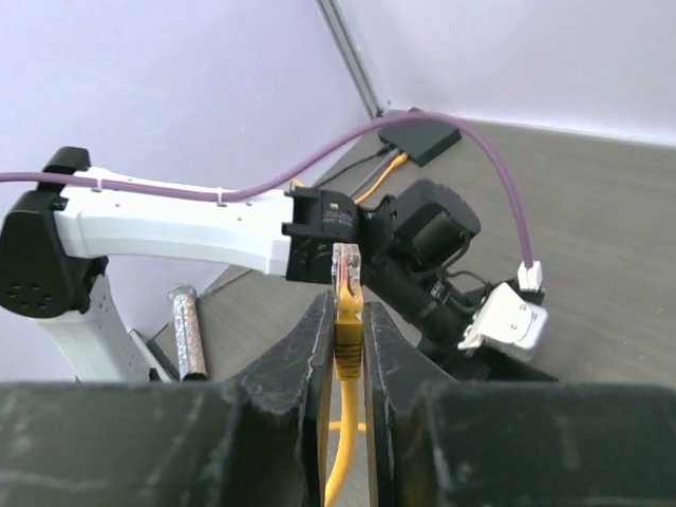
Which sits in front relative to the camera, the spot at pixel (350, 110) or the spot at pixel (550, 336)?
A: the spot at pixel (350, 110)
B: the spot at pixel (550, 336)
B
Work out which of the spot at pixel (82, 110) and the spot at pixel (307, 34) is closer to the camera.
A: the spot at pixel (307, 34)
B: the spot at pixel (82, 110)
B
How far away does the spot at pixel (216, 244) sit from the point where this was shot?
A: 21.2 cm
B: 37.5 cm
B
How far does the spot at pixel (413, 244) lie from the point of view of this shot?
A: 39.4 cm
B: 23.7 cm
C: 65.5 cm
A
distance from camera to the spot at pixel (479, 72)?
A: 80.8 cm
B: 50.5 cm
A
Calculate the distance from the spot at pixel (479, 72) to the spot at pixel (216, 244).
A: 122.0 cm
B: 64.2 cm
B
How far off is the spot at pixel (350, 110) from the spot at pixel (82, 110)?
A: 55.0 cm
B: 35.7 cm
A
